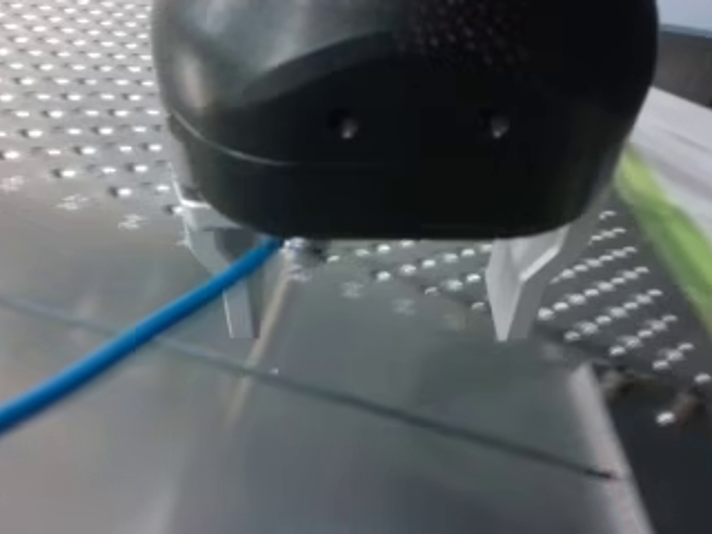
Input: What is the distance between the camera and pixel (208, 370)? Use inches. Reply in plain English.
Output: The z-distance from the camera to pixel (208, 370) is 7.3in.
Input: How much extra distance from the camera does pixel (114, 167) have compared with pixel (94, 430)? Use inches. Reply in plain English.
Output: Behind pixel (94, 430), at a greater camera distance, sits pixel (114, 167), by 3.8in.
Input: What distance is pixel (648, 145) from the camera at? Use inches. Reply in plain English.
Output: From the lens, pixel (648, 145) is about 22.5in away.
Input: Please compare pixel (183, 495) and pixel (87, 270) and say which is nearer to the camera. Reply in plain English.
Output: Of pixel (183, 495) and pixel (87, 270), the lower depth value goes to pixel (183, 495).
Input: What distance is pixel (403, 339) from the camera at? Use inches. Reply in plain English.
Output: From the lens, pixel (403, 339) is about 9.0in away.
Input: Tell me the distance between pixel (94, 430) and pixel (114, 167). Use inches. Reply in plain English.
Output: The actual distance between pixel (94, 430) and pixel (114, 167) is close to 4.9in.
